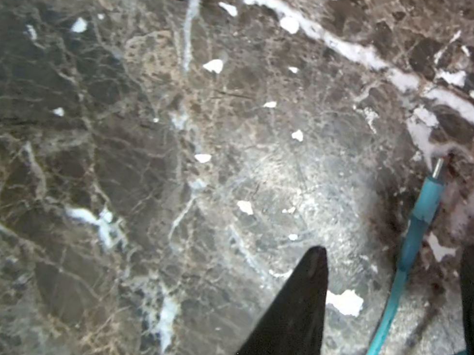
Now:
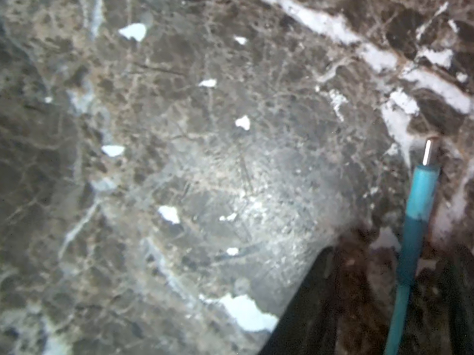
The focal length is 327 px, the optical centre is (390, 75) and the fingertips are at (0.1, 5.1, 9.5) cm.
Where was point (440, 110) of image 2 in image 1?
[456, 123]
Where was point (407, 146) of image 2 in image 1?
[429, 153]
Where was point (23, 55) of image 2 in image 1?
[137, 86]
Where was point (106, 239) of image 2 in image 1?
[201, 225]
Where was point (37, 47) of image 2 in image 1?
[146, 80]
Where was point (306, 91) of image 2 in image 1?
[345, 109]
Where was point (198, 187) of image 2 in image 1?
[266, 187]
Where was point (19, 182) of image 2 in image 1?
[139, 182]
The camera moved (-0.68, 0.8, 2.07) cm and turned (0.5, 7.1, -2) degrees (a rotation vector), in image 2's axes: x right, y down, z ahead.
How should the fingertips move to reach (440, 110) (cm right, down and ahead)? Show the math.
Match in image 1: (456, 123)
Lens distortion: small
With the camera's turn undone = (456, 123) rotated by (-0.5, -7.1, 2) degrees = (413, 127)
Disparity in x = 413 - 440 = -27 px
Pixels from centre = 413 - 390 = 23 px
Depth = (focal length × move right - pixels from centre × move ahead) / disparity = (327 × (-0.68) - 23 × 2.07) / (-27) = (-222.36 - 47.61) / (-27) = -269.97 / (-27) = 10.0 cm
Right of the camera = (x - centre x) × depth / focal length = (440 - 390) × 10.0 / 327 = 1.5 cm
Down from the camera = (y - centre y) × depth / focal length = (110 - 75) × 10.0 / 327 = 1.1 cm
Offset = (right, down, depth) - fingertips = (1.5, 1.1, 10.0) - (0.1, 5.1, 9.5) = (1.4, -4.0, 0.5) cm
Between the fingers? no
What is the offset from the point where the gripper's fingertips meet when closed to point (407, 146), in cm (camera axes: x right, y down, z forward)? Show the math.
Match in image 1: (429, 153)
Lens distortion: small
With the camera's turn undone = (429, 153) rotated by (-0.5, -7.1, 2) degrees = (386, 156)
Disparity in x = 386 - 407 = -21 px
Pixels from centre = 386 - 390 = -4 px
Depth = (focal length × move right - pixels from centre × move ahead) / disparity = (327 × (-0.68) - (-4) × 2.07) / (-21) = (-222.36 - (-8.28)) / (-21) = -214.08 / (-21) = 10.2 cm
Right of the camera = (x - centre x) × depth / focal length = (407 - 390) × 10.2 / 327 = 0.5 cm
Down from the camera = (y - centre y) × depth / focal length = (146 - 75) × 10.2 / 327 = 2.2 cm
Offset = (right, down, depth) - fingertips = (0.5, 2.2, 10.2) - (0.1, 5.1, 9.5) = (0.4, -2.9, 0.7) cm
Between the fingers? no
